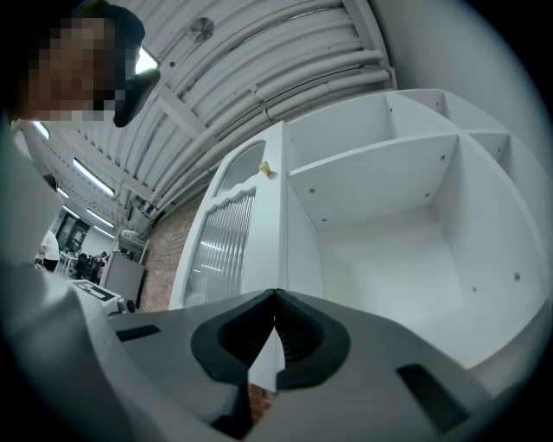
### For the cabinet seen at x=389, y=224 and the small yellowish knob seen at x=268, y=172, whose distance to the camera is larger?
the cabinet

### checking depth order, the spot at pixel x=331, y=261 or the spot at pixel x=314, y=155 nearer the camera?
the spot at pixel x=331, y=261

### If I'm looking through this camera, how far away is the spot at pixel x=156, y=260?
136.3 centimeters

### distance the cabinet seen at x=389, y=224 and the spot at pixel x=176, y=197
224.9 centimeters

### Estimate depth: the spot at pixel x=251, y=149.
42.6 centimeters

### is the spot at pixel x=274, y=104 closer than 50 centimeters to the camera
no

